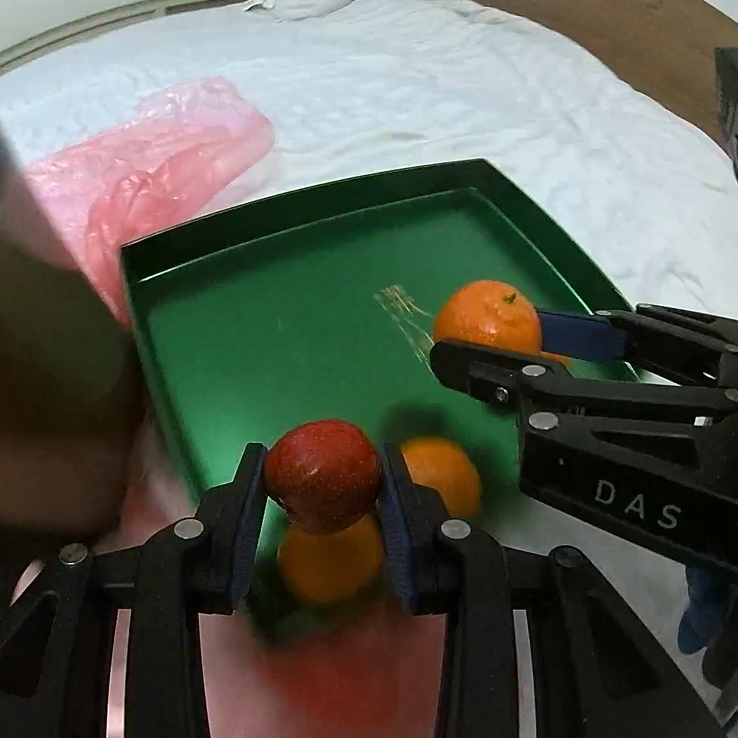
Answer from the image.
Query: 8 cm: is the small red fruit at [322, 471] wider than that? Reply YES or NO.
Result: NO
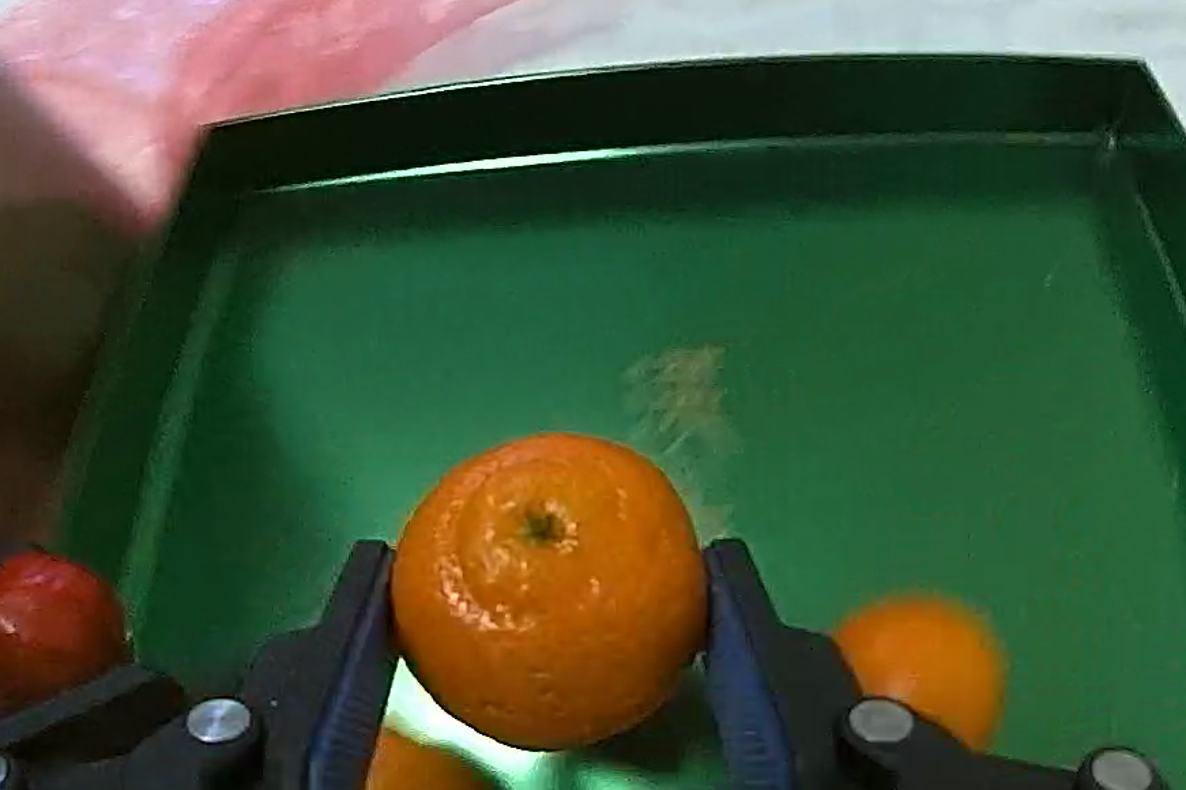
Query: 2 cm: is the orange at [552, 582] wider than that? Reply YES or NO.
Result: YES
